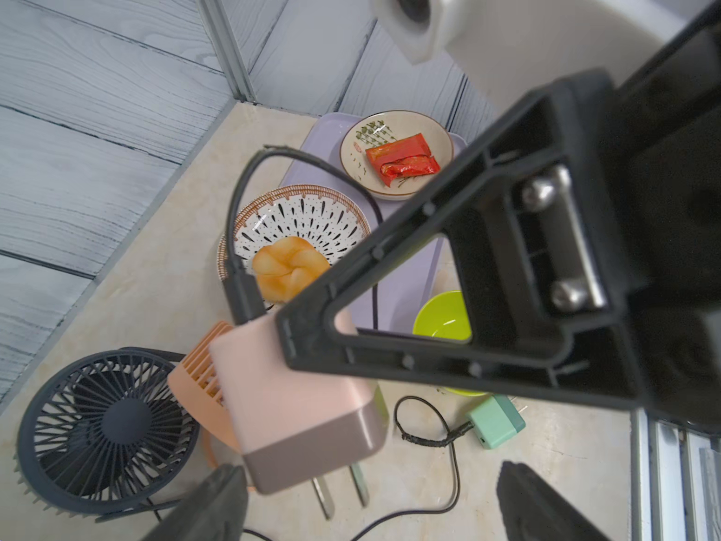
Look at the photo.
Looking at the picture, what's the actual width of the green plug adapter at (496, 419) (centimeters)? About 4.8 centimeters across.
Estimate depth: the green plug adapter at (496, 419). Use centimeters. Around 32.1 centimeters.
